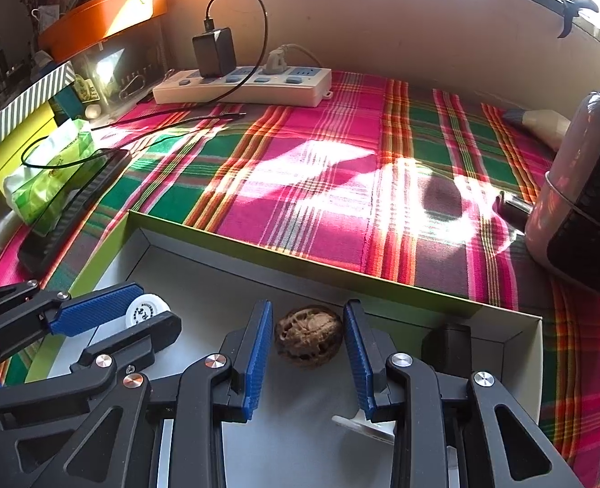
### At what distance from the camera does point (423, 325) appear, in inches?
5.0 inches

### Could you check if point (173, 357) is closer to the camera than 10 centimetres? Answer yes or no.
no

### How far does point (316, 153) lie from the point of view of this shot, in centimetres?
22.1 centimetres

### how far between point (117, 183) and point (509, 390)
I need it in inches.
13.3 inches

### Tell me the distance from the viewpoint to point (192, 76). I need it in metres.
0.328 metres

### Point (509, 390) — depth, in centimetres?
9.5 centimetres

